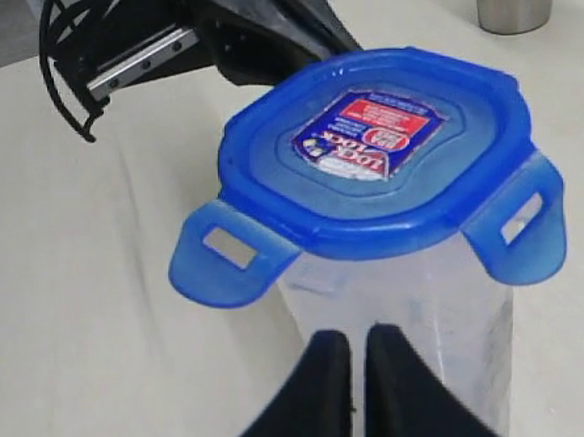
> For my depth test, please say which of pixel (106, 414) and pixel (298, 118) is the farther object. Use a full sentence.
In terms of distance to the camera, between pixel (106, 414) and pixel (298, 118) the larger belongs to pixel (106, 414).
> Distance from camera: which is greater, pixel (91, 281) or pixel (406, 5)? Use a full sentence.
As for pixel (91, 281) and pixel (406, 5), the farther away is pixel (406, 5).
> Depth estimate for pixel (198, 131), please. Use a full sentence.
The camera is separated from pixel (198, 131) by 56.1 centimetres.
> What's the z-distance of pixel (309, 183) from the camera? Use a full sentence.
From the lens, pixel (309, 183) is about 17.3 centimetres away.
